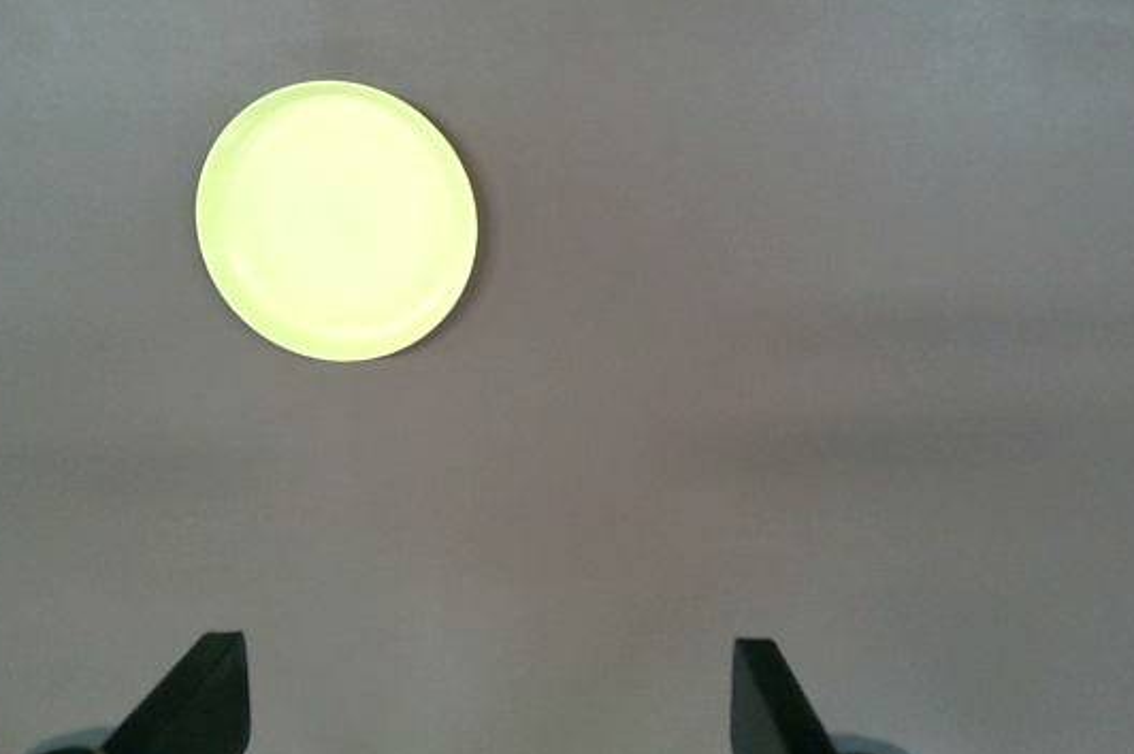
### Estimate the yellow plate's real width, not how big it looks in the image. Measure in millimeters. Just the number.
186

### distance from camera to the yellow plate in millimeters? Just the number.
559

